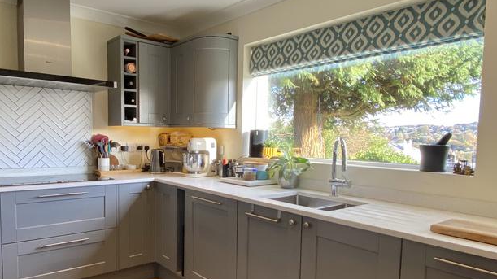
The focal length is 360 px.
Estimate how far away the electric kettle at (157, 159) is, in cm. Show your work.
Edge pixels: (157, 148), (157, 172)
Actual size ≈ 23.4 cm
Size in pixels = 172 - 148 = 24 px
Depth = focal length * actual size / size in pixels = 360 * 23.4 / 24 = 351.0 cm
